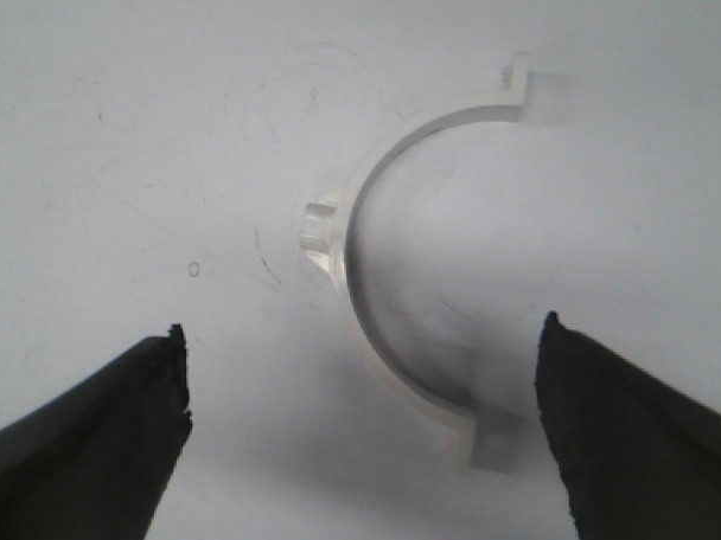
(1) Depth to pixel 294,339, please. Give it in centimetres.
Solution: 23.1 centimetres.
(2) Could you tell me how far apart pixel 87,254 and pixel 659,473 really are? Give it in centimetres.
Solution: 22.1 centimetres.
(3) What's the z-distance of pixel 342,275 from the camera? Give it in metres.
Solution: 0.230 metres.
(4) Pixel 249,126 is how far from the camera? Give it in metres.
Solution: 0.237 metres.
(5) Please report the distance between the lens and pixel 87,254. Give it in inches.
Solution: 9.4 inches.
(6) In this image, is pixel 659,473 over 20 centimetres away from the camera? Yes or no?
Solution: No.
